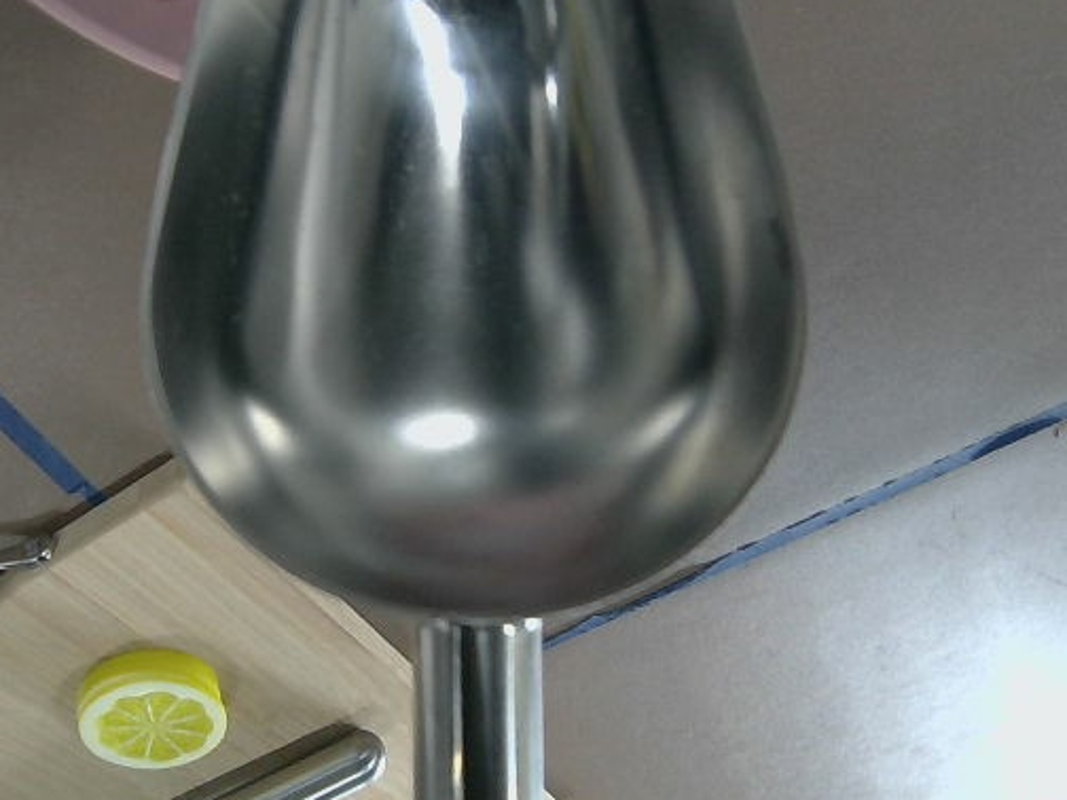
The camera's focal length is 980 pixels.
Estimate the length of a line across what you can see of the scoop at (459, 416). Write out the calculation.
True size ≈ 6.9 cm
Edge pixels: (168, 416), (784, 416)
Size in the image = 784 − 168 = 616 px
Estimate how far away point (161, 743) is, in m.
0.410
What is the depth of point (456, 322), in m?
0.096
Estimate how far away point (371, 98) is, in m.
0.096
